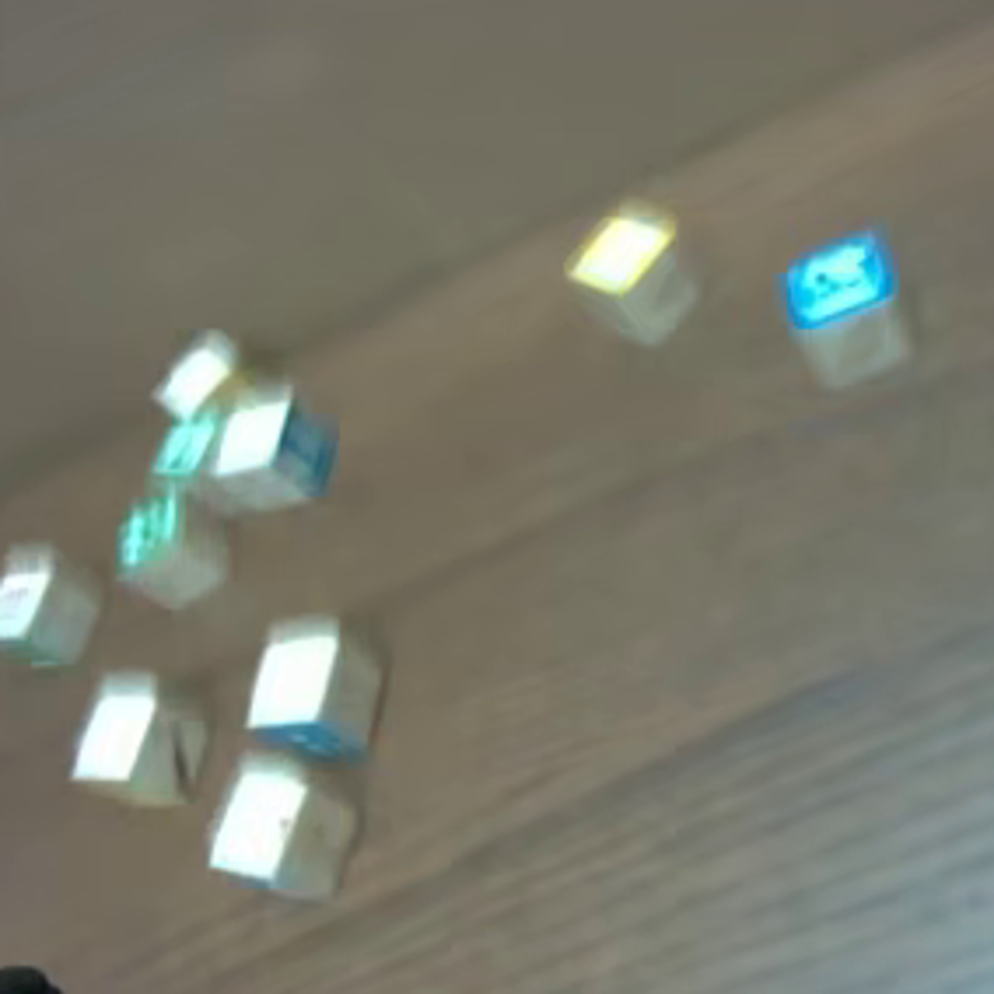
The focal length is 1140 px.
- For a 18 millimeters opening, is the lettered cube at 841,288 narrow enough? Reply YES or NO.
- NO.
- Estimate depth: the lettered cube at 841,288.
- Around 356 millimeters.
